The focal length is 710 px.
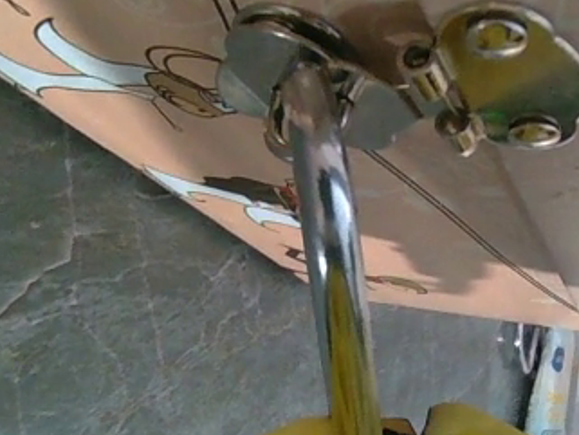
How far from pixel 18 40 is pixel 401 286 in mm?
94

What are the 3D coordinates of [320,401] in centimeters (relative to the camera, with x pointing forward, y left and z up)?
(20.8, -0.9, -5.3)

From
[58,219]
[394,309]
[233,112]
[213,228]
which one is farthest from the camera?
[394,309]

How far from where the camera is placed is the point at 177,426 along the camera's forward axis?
0.156 meters

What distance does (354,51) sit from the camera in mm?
68

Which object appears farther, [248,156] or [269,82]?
[248,156]

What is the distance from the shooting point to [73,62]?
9.0 cm

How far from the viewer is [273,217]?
13.4 centimetres

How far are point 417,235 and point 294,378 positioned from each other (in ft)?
0.296

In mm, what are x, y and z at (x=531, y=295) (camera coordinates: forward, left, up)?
(134, -47, -15)

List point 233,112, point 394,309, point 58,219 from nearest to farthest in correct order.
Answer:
point 233,112 < point 58,219 < point 394,309

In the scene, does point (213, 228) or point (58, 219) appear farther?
point (213, 228)

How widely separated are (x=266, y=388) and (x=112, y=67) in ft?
0.371

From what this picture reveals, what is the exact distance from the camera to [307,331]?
0.197 metres

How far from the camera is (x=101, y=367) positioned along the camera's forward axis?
0.448 feet

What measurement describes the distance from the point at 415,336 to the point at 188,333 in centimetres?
13.0

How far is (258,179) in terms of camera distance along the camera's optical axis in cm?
11.5

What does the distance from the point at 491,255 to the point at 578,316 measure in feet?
0.122

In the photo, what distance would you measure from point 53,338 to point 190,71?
0.208 ft

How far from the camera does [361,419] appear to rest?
0.070m

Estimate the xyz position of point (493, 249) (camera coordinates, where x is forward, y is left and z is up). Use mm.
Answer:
(112, -33, -5)

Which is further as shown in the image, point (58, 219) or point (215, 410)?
point (215, 410)

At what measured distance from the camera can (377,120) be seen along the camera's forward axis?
74 millimetres
